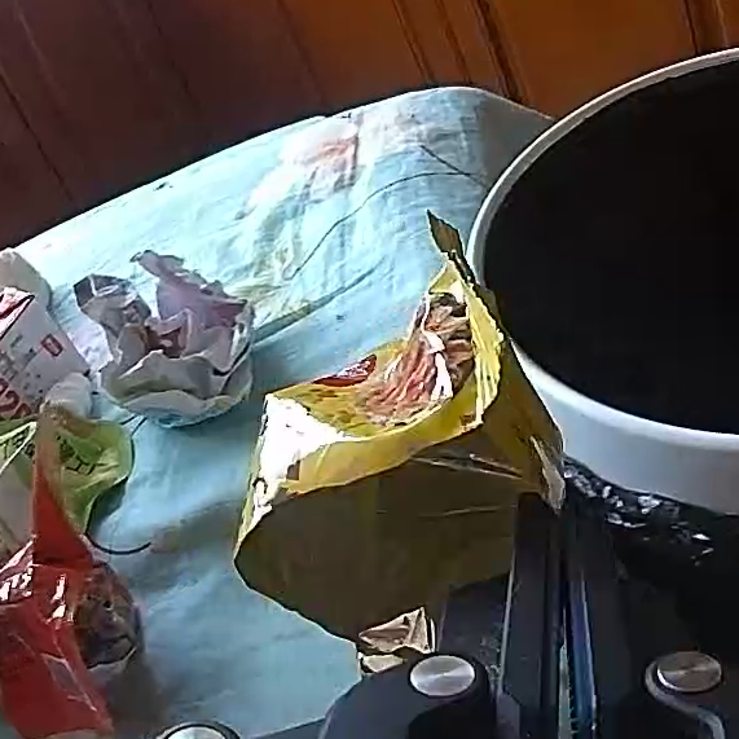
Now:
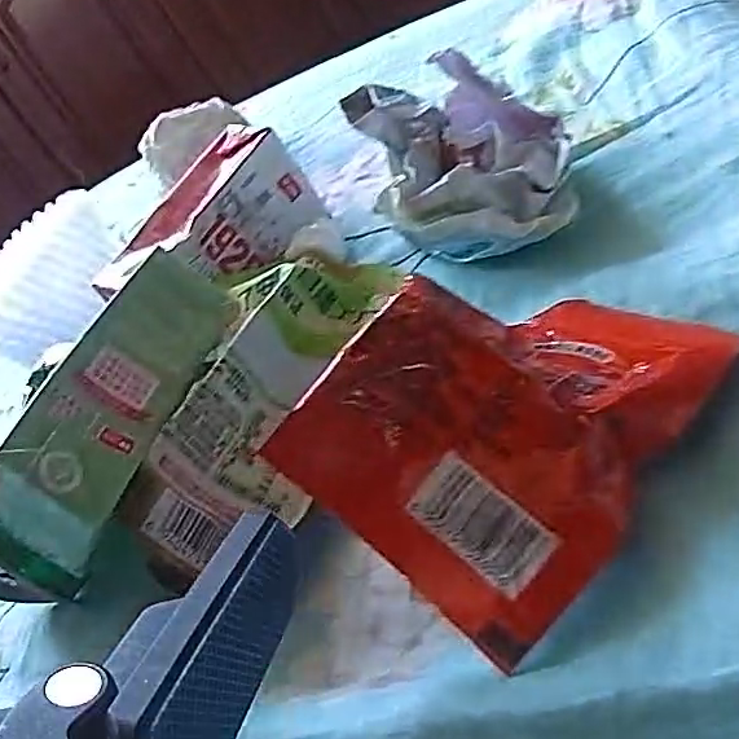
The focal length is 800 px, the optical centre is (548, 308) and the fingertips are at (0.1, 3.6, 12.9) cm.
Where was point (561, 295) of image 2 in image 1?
[233, 464]
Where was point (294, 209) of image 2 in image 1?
[55, 364]
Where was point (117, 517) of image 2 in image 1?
out of view
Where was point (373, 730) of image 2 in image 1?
out of view
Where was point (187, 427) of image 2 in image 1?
out of view
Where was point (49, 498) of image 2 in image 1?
out of view
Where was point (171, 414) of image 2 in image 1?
out of view
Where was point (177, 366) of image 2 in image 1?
out of view
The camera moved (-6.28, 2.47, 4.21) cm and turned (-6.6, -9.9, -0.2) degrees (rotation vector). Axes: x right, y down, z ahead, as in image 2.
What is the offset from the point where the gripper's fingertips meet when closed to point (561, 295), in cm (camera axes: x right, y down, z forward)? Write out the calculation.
In image 1: (233, 464)
Lens distortion: too large to triangulate
Depth ≈ 21.1 cm
Right of the camera = (x − centre x) × depth ÷ focal length = (561 − 548) × 21.1 ÷ 800 = 0.3 cm
Down from the camera = (y − centre y) × depth ÷ focal length = (295 − 308) × 21.1 ÷ 800 = -0.3 cm
Offset = (right, down, depth) − fingertips = (0.3, -0.3, 21.1) − (0.1, 3.6, 12.9) = (0.2, -3.9, 8.2) cm
Would the fingertips close on that exact spot? no
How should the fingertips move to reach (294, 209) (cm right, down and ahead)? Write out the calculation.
In image 1: (55, 364)
Lens distortion: too large to triangulate
Depth ≈ 28.6 cm
Right of the camera ≈ -9.5 cm
Down from the camera ≈ -3.7 cm
Offset = (right, down, depth) − fingertips = (-9.5, -3.7, 28.6) − (0.1, 3.6, 12.9) = (-9.6, -7.3, 15.7) cm
Would the fingertips close on that exact spot? no
